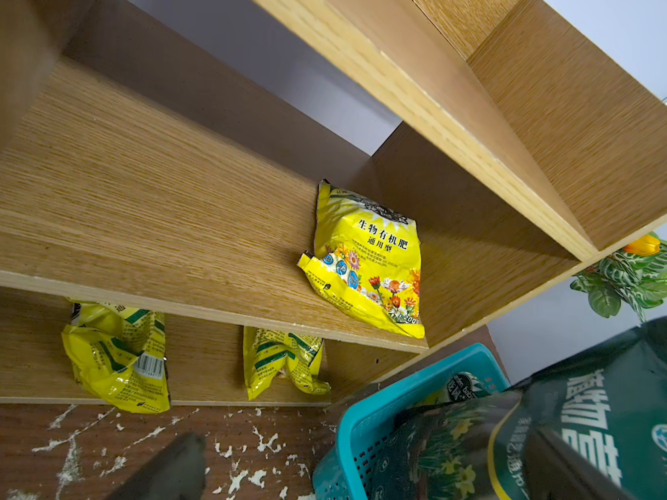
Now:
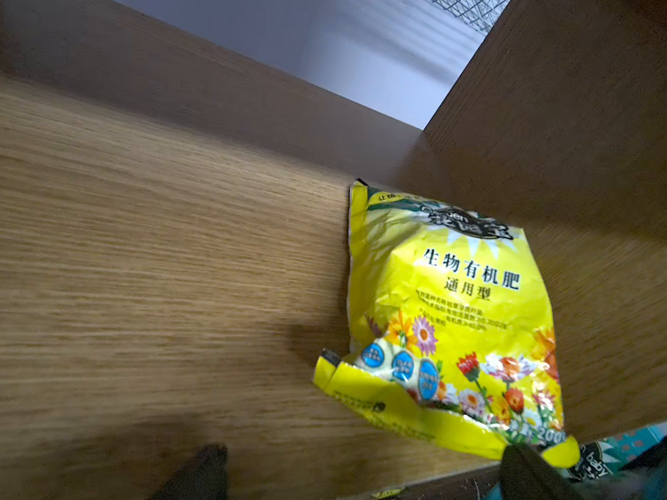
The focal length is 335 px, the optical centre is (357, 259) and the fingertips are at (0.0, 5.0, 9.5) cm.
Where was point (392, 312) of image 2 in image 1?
[339, 243]
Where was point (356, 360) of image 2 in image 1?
[319, 259]
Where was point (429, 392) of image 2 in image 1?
[353, 286]
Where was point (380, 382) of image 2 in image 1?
[330, 272]
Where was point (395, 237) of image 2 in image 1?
[344, 211]
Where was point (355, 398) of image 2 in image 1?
[317, 276]
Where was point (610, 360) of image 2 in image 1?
[452, 299]
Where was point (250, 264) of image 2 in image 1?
[262, 212]
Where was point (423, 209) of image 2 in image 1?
[362, 201]
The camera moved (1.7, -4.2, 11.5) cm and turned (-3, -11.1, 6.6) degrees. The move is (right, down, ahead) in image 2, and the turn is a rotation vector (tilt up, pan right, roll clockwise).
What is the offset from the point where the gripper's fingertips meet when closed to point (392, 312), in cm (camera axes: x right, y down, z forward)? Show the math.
Match in image 1: (339, 243)
Lens distortion: small
Without the rotation = (339, 243) rotated by (3, 11.1, -6.6) degrees = (401, 224)
Shift in y = 224 − 312 = -88 px
Pixels from centre = 224 − 259 = -35 px
Depth = (focal length × move down − pixels from centre × move ahead) ÷ shift = (335 × (-4.2) − (-35) × 11.5) ÷ (-88) = (-1407 − (-402.5)) ÷ (-88) = -1004.5 ÷ (-88) = 11.4 cm
Right of the camera = (x − centre x) × depth ÷ focal length = (392 − 357) × 11.4 ÷ 335 = 1.2 cm
Down from the camera = (y − centre y) × depth ÷ focal length = (312 − 259) × 11.4 ÷ 335 = 1.8 cm
From the fingertips = (right, down, depth) − fingertips = (1.2, 1.8, 11.4) − (0.0, 5.0, 9.5) = (1.2, -3.2, 1.9) cm
Between the fingers? no
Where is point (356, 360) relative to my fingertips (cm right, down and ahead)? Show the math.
Match in image 1: (319, 259)
Lens distortion: small
Without the rotation = (319, 259) rotated by (3, 11.1, -6.6) degrees = (383, 242)
Shift in y = 242 − 360 = -118 px
Pixels from centre = 242 − 259 = -17 px
Depth = (focal length × move down − pixels from centre × move ahead) ÷ shift = (335 × (-4.2) − (-17) × 11.5) ÷ (-118) = (-1407 − (-195.5)) ÷ (-118) = -1211.5 ÷ (-118) = 10.3 cm
Right of the camera ≈ 0.0 cm
Down from the camera ≈ 2.9 cm
From the fingertips = (right, down, depth) − fingertips = (0.0, 2.9, 10.3) − (0.0, 5.0, 9.5) = (0.0, -2.1, 0.8) cm
Between the fingers? no
